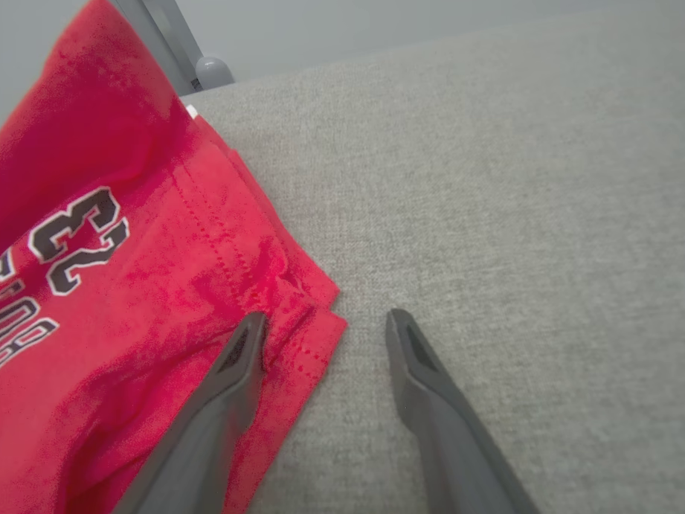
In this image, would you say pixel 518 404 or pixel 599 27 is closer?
pixel 518 404

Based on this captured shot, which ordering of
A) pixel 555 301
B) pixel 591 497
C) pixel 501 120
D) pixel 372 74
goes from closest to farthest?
pixel 591 497, pixel 555 301, pixel 501 120, pixel 372 74

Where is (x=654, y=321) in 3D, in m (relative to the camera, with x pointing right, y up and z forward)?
(0.064, -0.013, 0.076)

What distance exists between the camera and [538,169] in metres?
0.10

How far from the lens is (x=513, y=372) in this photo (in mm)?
77

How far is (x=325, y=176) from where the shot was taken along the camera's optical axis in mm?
121

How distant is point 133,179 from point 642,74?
165 mm

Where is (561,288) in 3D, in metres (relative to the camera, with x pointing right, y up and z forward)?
(0.049, -0.007, 0.084)

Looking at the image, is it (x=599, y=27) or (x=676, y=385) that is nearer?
(x=676, y=385)

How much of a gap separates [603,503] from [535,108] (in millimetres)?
100

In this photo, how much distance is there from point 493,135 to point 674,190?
0.148 feet

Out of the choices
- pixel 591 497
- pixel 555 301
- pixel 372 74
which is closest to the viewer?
pixel 591 497

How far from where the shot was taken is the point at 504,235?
0.10 metres

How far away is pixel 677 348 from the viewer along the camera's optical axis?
0.238 feet

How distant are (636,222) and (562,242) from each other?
17mm

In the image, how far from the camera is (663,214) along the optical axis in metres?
0.09

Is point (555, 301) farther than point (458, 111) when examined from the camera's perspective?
No

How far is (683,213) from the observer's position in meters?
0.09

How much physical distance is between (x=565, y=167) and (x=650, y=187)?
1.9 cm

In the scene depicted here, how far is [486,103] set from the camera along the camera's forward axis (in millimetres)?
119

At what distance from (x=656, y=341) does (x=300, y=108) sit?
0.415 feet

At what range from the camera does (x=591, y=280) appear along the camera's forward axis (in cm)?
8.3

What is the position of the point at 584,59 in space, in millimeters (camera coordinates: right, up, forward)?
(74, 61, 120)
